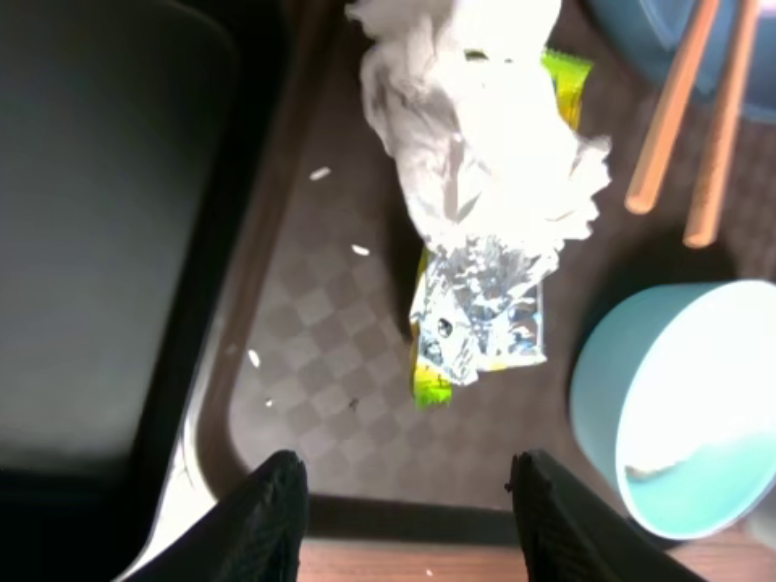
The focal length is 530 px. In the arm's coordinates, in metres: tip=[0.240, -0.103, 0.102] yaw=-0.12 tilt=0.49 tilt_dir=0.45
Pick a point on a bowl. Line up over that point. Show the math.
Bowl: pixel (697, 364)
Where the gripper would land: (281, 329)
Gap right in the picture ≈ 0.204 m
Gap up in the picture ≈ -0.035 m
Picture right, in the arm's axes = (cos(yaw), sin(yaw)) = (cos(-0.12), sin(-0.12)) = (0.993, -0.120)
Picture up, in the arm's axes = (-sin(yaw), cos(yaw)) = (0.120, 0.993)
Move = gap right * picture right + gap up * picture up = 0.204 * (0.993, -0.120) + (-0.035) * (0.120, 0.993) = (0.198, -0.059) m
New position = tip + move = (0.240, -0.103) + (0.198, -0.059) = (0.438, -0.162) m
Distance to move = sqrt(0.198^2 + (-0.059)^2) = 0.207 m
Lined up before the move (within 0.02 m)? 0.207 >= 0.02, so no
